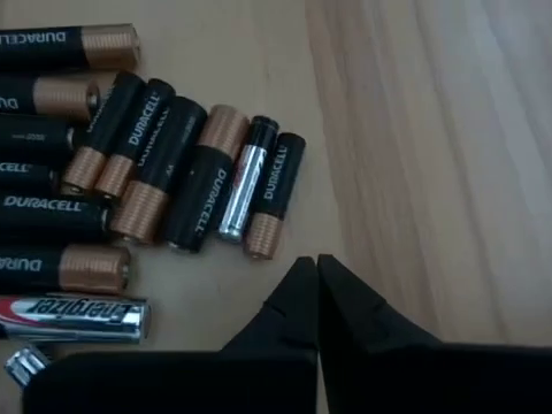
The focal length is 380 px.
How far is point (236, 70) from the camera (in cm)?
14.0
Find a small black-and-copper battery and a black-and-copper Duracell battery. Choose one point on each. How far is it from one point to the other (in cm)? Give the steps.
Small black-and-copper battery: pixel (138, 213), depth ≈ 11.1 cm
Black-and-copper Duracell battery: pixel (282, 170), depth ≈ 12.5 cm
Difference in the image plane ≈ 4.5 cm
Depth difference = 12.5 − 11.1 = 1.4 cm
Distance = √(difference in the image plane² + depth difference²) = √(4.5² + 1.4²) = 4.7 cm
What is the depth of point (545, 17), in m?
0.165
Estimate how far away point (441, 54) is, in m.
0.153
